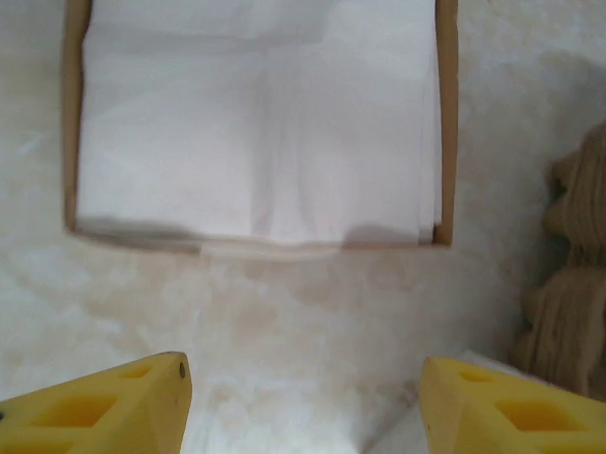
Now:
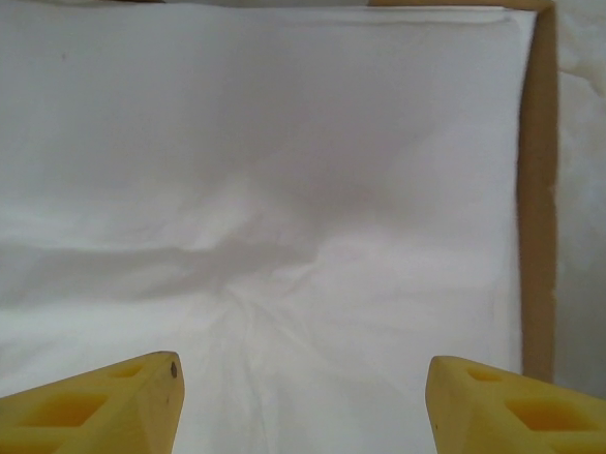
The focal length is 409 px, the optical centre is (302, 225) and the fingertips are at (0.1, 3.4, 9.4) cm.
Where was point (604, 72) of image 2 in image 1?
out of view
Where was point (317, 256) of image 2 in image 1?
[322, 41]
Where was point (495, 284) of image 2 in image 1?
[424, 80]
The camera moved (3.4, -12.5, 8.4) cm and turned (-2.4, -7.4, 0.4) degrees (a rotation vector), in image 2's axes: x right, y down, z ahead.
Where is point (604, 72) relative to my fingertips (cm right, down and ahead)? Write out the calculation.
Match in image 1: out of view, so can't triangulate
Estimated depth ≈ 20.7 cm
Right of the camera ≈ 15.6 cm
Down from the camera ≈ -7.9 cm
From the fingertips = (right, down, depth) − fingertips = (15.6, -7.9, 20.7) − (0.1, 3.4, 9.4) = (15.5, -11.3, 11.3) cm
Is that point where the fingertips would close? no
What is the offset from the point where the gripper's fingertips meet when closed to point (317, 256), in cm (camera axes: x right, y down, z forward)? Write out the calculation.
Match in image 1: (322, 41)
Lens distortion: small
With the camera's turn undone = (322, 41) rotated by (2.4, 7.4, -0.4) degrees = (375, 17)
Disparity in y = 17 − 256 = -239 px
Pixels from centre = 17 − 225 = -208 px
Depth = (focal length × move down − pixels from centre × move ahead) ÷ disparity = (409 × (-12.5) − (-208) × 8.4) ÷ (-239) = (-5112.5 − (-1747.2)) ÷ (-239) = -3365.3 ÷ (-239) = 14.1 cm
Right of the camera = (x − centre x) × depth ÷ focal length = (317 − 302) × 14.1 ÷ 409 = 0.5 cm
Down from the camera = (y − centre y) × depth ÷ focal length = (256 − 225) × 14.1 ÷ 409 = 1.1 cm
From the fingertips = (right, down, depth) − fingertips = (0.5, 1.1, 14.1) − (0.1, 3.4, 9.4) = (0.4, -2.3, 4.7) cm
Is that point where the fingertips would close? no
